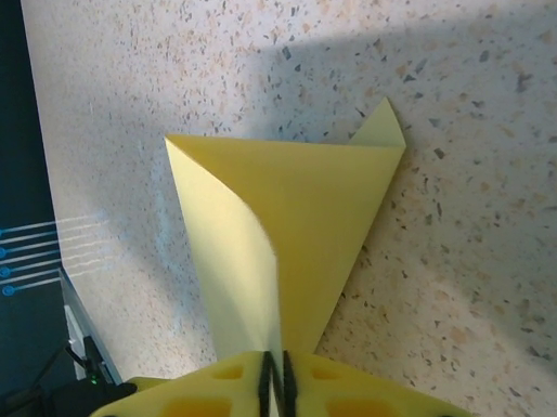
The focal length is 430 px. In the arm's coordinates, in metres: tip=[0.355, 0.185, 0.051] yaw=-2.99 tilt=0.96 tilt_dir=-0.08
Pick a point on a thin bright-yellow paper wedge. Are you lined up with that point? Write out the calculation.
Thin bright-yellow paper wedge: at (280, 214)
Going straight down, the gripper lands at: (405, 312)
Gap right in the image ≈ -0.014 m
Gap up in the image ≈ 0.030 m
Image right, in the arm's axes = (cos(yaw), sin(yaw)) = (cos(-2.99), sin(-2.99)) = (-0.989, -0.151)
Image up, in the arm's axes = (-sin(yaw), cos(yaw)) = (0.151, -0.989)
Move = gap right * image right + gap up * image up = -0.014 * (-0.989, -0.151) + 0.030 * (0.151, -0.989) = (0.018, -0.028) m
New position = tip + move = (0.355, 0.185) + (0.018, -0.028) = (0.373, 0.157) m
Length of the move = sqrt(0.018^2 + (-0.028)^2) = 0.033 m
Lined up (within 0.02 m)? 0.033 >= 0.02, so no
